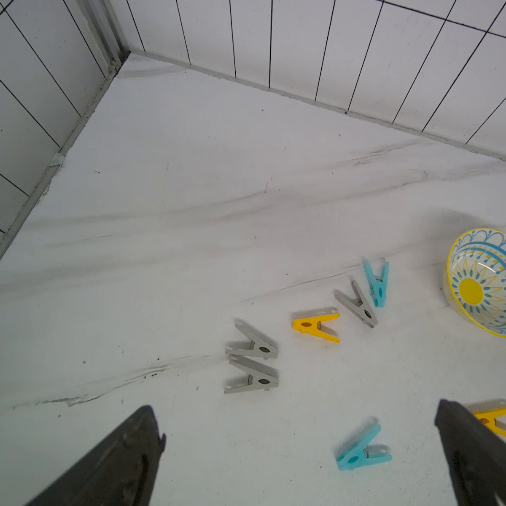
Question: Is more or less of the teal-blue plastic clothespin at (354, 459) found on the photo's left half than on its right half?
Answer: less

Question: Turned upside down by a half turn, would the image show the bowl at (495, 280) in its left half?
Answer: yes

